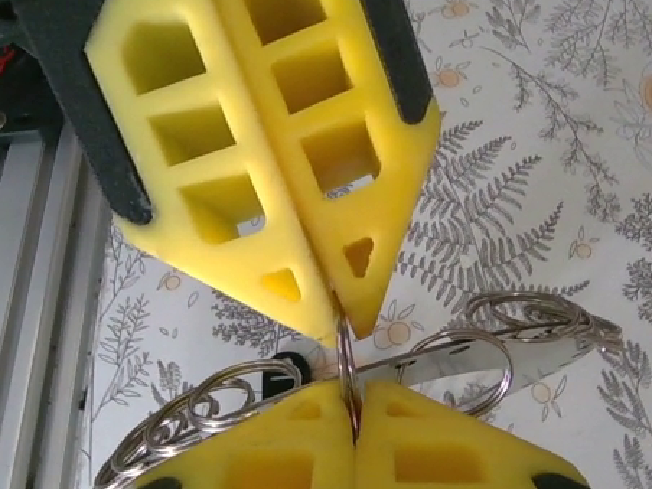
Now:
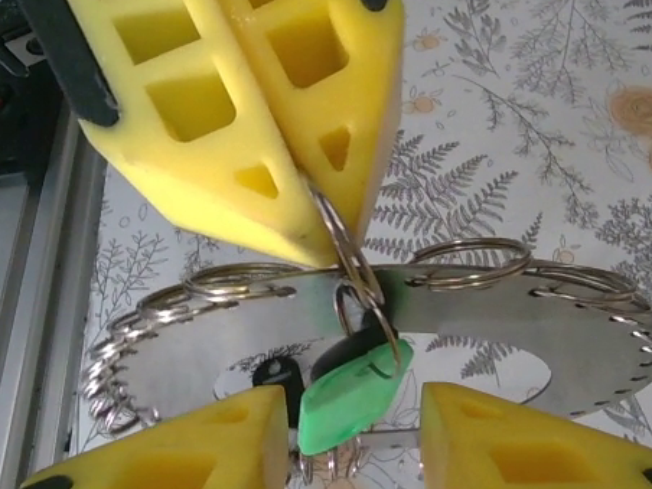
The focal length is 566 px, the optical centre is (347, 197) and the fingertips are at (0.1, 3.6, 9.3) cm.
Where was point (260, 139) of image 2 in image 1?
[288, 247]
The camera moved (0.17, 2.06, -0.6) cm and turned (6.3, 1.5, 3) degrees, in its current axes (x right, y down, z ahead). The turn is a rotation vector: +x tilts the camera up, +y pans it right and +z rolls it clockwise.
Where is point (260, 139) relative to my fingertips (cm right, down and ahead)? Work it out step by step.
Same point in image 1: (288, 247)
Lens distortion: small
With the camera's turn undone = (288, 247) rotated by (-6.3, -1.5, -3) degrees = (276, 314)
Shift in y = 314 − 139 = 175 px
Pixels from centre = 314 − 197 = 117 px
Depth = (focal length × move down − pixels from centre × move ahead) / shift = (566 × 2.06 − 117 × (-0.6)) / 175 = (1165.96 − (-70.2)) / 175 = 1236.16 / 175 = 7.1 cm
Right of the camera = (x − centre x) × depth / focal length = (260 − 347) × 7.1 / 566 = -1.1 cm
Down from the camera = (y − centre y) × depth / focal length = (139 − 197) × 7.1 / 566 = -0.7 cm
Offset = (right, down, depth) − fingertips = (-1.1, -0.7, 7.1) − (0.1, 3.6, 9.3) = (-1.2, -4.3, -2.2) cm
If I closed now, would that point be between the fingertips? no
